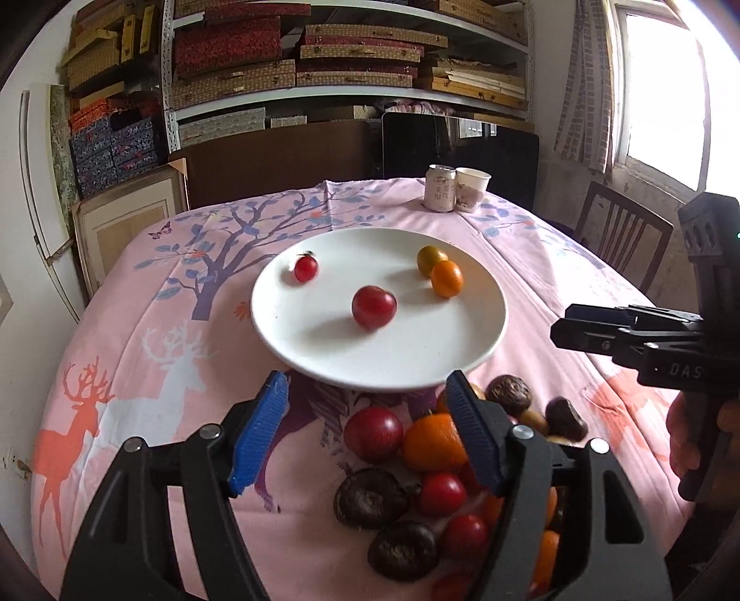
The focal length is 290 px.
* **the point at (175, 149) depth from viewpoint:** 88.8 centimetres
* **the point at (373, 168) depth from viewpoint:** 119.3 centimetres
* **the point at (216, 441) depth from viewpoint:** 6.7 centimetres
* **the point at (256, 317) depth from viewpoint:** 23.8 centimetres
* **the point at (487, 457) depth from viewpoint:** 6.9 centimetres
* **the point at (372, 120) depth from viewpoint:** 107.9 centimetres
